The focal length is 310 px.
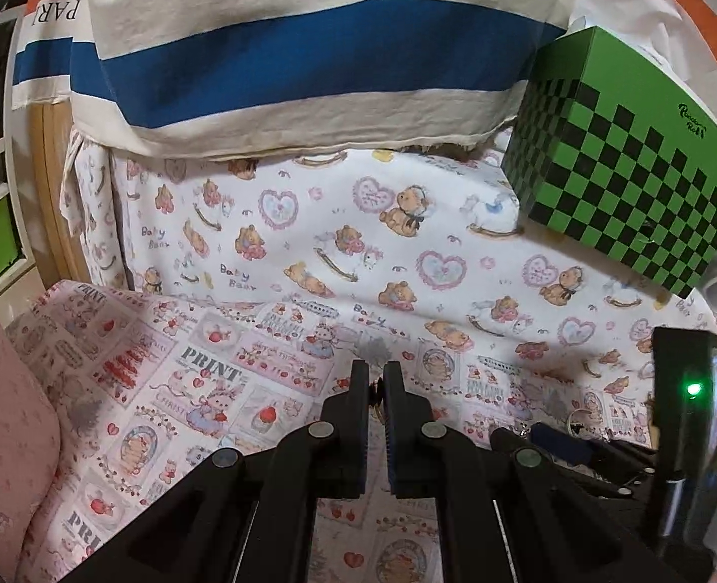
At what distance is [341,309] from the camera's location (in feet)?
0.895

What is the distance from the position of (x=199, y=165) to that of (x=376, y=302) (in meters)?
0.197

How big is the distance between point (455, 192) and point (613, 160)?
4.23 inches

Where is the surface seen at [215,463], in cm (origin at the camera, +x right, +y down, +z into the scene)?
(-3.6, 4.3, 6.2)

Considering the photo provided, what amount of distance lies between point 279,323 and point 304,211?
0.310ft

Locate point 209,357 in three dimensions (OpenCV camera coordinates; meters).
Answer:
(-0.114, 0.050, 0.213)

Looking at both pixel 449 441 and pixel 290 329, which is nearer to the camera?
pixel 449 441

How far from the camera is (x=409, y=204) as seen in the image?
0.201 m

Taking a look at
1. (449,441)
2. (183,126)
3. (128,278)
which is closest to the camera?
(449,441)

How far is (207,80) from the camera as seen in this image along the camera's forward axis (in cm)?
14.9

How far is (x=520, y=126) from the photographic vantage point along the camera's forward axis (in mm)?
202

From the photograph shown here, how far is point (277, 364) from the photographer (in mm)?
218

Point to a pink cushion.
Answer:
(1,431)

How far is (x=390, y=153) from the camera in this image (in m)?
0.196

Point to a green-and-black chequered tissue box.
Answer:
(625,154)

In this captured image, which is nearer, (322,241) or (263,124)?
(263,124)

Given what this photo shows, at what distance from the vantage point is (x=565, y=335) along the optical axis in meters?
0.215

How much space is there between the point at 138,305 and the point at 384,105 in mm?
263

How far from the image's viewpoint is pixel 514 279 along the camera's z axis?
0.204m
